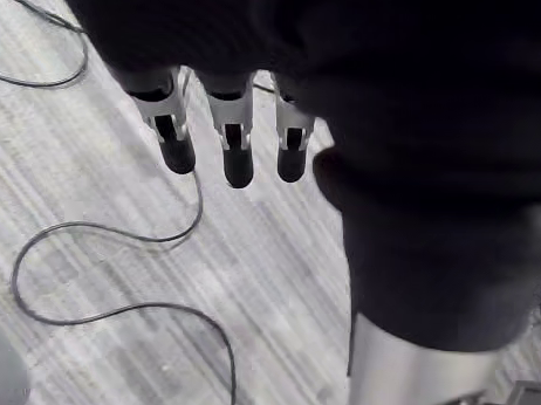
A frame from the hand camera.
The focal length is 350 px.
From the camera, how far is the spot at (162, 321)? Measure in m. The spot at (162, 321) sits about 0.584m away.
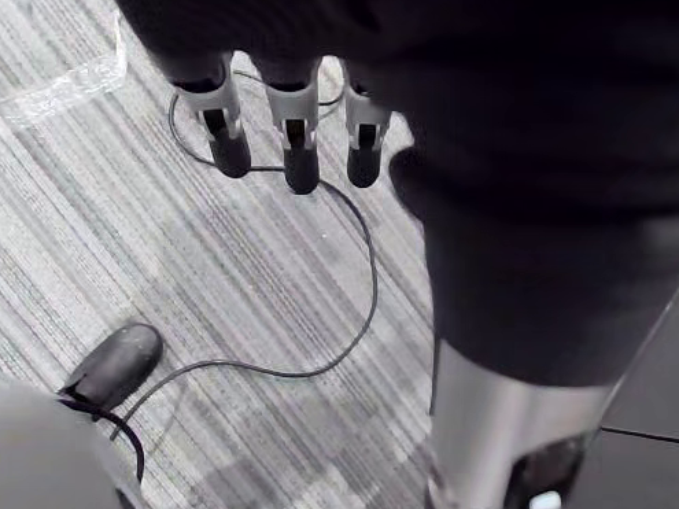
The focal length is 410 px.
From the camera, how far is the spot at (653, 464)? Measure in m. The spot at (653, 464) sits about 0.411m away.
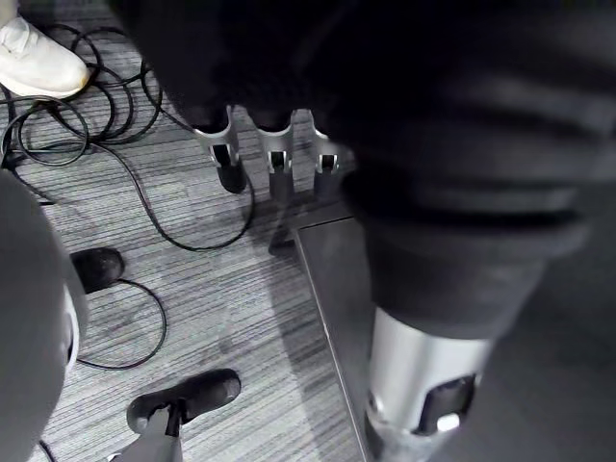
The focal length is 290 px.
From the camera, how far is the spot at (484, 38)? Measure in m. The spot at (484, 38) sits about 0.041m away.
